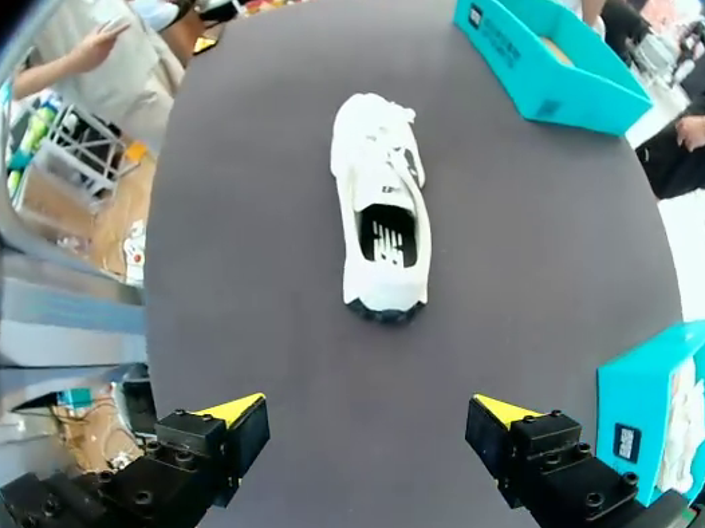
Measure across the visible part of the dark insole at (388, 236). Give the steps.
Physical span: about 5.0 cm
Opposite edges: (359, 236), (414, 236)
Span in pixels = 414 - 359 = 55 px
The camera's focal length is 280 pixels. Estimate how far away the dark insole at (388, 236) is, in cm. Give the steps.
Depth = focal length * physical span / span in pixels = 280 * 5.0 / 55 = 25.5 cm
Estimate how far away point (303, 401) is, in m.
0.31
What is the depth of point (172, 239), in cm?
34.0
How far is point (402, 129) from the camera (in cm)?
28.0
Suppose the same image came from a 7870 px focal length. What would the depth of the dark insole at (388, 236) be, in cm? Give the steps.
Depth = focal length * physical span / span in pixels = 7870 * 5.0 / 55 = 715.5 cm
